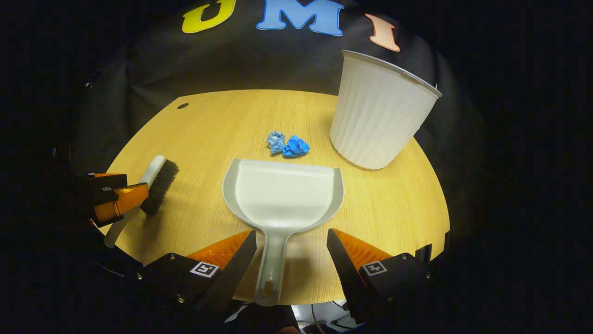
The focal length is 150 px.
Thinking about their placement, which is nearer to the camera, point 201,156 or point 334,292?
point 334,292

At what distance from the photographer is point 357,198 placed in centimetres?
26.3

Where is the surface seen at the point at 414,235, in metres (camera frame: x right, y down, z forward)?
(0.258, 0.129, 0.224)

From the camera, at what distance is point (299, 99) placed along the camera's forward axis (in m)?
0.46

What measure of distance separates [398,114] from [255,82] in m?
0.49

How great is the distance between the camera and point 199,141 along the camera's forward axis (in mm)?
302

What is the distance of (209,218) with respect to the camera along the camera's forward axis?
0.21 metres

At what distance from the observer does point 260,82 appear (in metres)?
0.43

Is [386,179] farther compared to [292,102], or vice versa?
[292,102]

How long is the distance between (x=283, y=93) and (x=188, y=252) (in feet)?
1.94

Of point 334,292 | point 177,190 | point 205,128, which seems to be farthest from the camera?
point 205,128

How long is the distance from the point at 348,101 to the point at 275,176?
7.58 inches

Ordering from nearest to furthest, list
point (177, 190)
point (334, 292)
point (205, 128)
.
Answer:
1. point (334, 292)
2. point (177, 190)
3. point (205, 128)

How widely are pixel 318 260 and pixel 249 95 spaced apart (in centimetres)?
56.9

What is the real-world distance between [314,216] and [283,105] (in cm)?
39.0

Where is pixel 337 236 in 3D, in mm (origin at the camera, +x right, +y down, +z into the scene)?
(43, 60, 133)

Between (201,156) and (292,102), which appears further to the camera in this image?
(292,102)

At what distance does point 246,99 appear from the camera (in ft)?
1.40

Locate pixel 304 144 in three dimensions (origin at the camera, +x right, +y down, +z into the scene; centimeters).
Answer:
(2.4, -8.6, 29.9)

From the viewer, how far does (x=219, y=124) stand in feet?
1.12

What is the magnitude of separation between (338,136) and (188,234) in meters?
0.34

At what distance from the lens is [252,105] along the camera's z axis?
16.01 inches

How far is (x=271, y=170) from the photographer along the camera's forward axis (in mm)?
266
